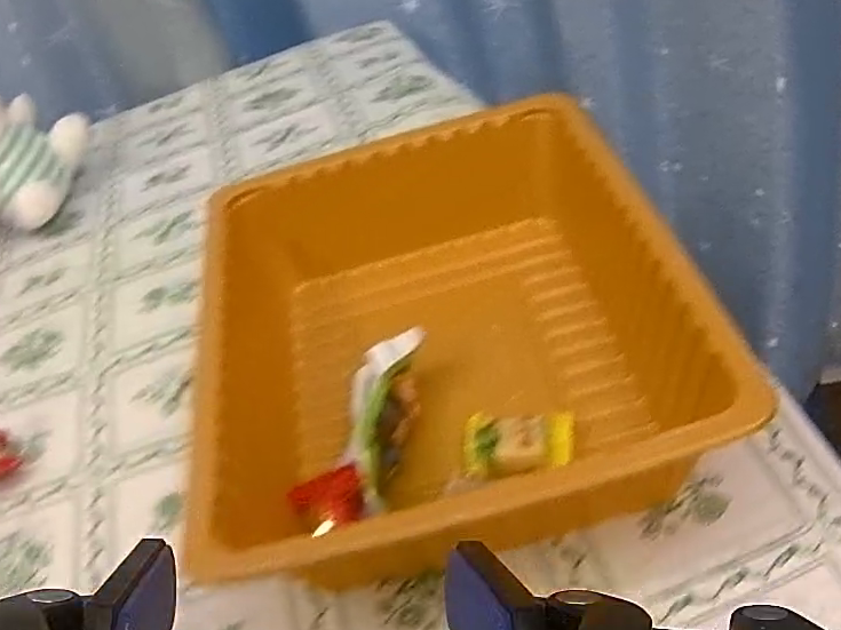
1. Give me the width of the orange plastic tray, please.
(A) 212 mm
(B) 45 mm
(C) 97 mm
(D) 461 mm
A
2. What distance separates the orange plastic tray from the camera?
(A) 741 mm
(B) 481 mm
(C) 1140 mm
B
